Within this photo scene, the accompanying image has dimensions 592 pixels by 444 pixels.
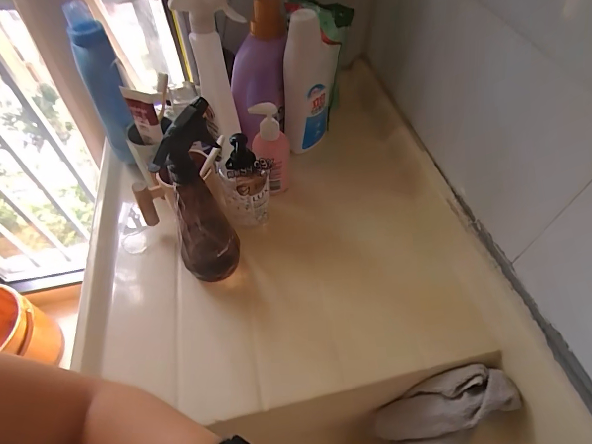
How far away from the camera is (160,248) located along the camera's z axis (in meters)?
0.553

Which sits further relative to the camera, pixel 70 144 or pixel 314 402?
pixel 70 144

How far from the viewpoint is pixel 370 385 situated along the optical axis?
44.1 centimetres

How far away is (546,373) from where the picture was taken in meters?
0.421

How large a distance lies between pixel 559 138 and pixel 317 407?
3.427ft

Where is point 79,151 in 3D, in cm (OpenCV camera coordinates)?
(-65.8, -21.3, 107.7)

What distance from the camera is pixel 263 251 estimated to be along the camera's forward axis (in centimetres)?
56.0

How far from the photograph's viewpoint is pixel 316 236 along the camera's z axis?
0.591 meters

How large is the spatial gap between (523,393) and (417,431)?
0.141 meters

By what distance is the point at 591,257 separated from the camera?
39.1 centimetres

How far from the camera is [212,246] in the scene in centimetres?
49.5

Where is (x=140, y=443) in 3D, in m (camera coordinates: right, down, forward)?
(-0.119, 0.169, 0.271)

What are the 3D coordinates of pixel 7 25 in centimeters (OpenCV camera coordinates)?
(-66.3, -45.3, 81.9)

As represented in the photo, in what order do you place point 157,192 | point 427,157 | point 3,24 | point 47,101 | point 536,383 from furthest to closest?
1. point 47,101
2. point 3,24
3. point 427,157
4. point 157,192
5. point 536,383

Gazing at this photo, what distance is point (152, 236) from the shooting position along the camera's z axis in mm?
582

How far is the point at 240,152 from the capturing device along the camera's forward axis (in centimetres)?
48.3

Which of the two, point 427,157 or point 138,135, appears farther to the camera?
point 427,157

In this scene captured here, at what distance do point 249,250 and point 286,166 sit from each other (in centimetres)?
15.6

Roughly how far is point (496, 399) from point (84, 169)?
3.940 ft

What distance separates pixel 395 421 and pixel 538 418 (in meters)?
0.169

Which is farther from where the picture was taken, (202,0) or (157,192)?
(157,192)

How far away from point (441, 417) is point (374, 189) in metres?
0.384

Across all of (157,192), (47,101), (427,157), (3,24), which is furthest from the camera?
(47,101)
